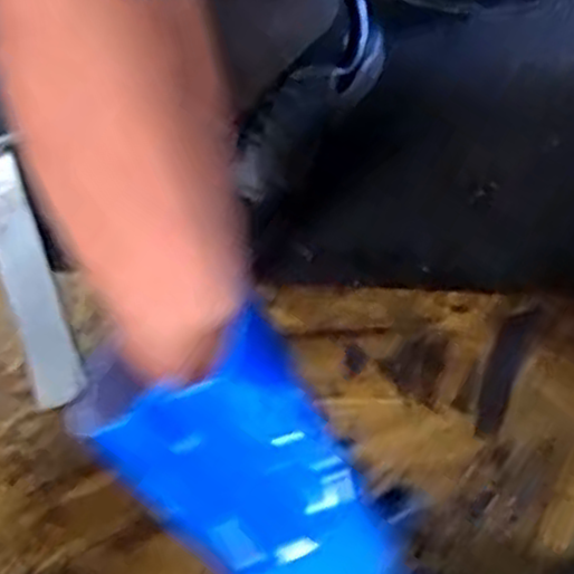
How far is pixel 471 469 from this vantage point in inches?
24.51

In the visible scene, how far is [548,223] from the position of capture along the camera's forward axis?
701mm

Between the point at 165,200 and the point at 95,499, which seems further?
the point at 95,499

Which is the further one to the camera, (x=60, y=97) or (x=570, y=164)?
(x=570, y=164)

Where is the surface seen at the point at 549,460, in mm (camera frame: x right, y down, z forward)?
(192, 126, 629)

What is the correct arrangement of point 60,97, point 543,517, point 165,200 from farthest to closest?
point 543,517 > point 165,200 > point 60,97

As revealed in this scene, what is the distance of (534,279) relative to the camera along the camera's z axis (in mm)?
678

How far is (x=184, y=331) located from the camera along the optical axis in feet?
1.156

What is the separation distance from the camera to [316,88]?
2.100ft

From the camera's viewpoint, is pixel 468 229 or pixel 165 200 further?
pixel 468 229

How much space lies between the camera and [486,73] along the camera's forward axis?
0.757 meters

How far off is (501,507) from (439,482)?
0.154 ft

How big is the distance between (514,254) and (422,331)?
10.5 centimetres

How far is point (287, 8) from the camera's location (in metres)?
0.600

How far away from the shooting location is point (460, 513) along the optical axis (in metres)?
0.609

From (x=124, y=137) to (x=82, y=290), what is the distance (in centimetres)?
37.7

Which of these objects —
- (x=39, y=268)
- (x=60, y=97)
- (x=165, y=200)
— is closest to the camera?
(x=60, y=97)

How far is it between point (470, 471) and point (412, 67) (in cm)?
35.2

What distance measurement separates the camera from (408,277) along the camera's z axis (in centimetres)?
68.7

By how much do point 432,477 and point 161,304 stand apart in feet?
1.109

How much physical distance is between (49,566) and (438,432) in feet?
0.948

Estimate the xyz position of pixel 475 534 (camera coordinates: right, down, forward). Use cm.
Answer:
(13.1, 17.2, 60.4)

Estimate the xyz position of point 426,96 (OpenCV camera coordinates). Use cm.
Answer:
(12.1, -16.6, 74.5)
